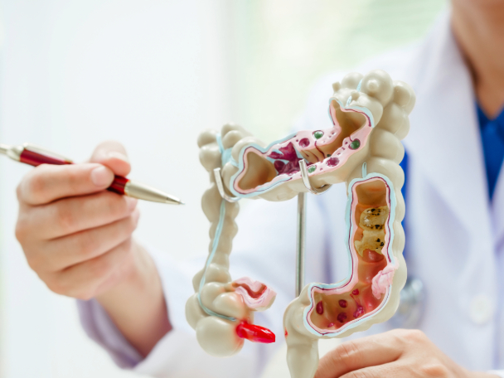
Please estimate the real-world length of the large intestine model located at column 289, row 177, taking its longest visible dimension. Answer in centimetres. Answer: 19.7 cm.
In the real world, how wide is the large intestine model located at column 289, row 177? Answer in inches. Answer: 5.5 in.
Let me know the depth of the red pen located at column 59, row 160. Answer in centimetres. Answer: 66.7 cm.
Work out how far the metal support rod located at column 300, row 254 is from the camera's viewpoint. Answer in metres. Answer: 0.574 m.
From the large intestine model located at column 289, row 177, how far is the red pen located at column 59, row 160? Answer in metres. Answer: 0.213 m.
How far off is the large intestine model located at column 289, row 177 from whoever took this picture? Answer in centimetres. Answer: 53.2 cm.
